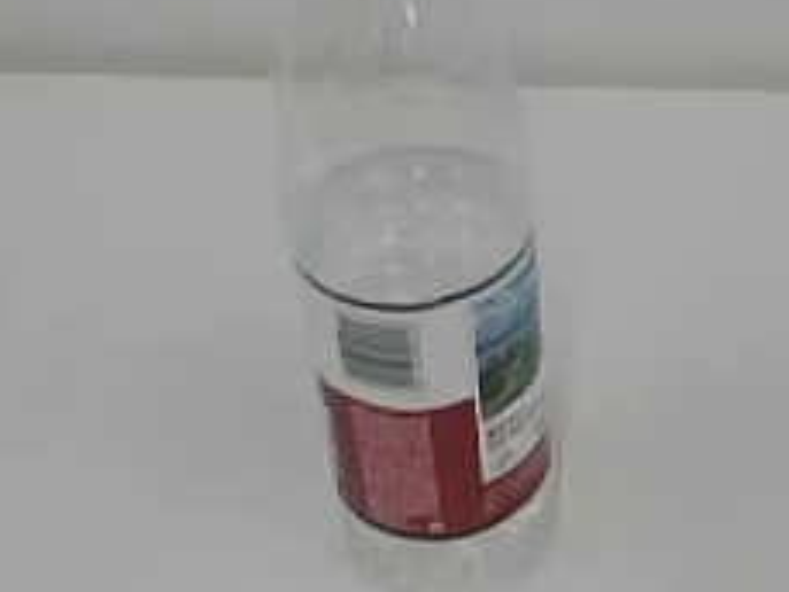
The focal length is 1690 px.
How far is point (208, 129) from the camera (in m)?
0.624
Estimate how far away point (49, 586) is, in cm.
47.7
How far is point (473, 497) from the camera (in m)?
0.437
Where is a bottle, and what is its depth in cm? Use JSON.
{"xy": [401, 166], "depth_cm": 38.0}
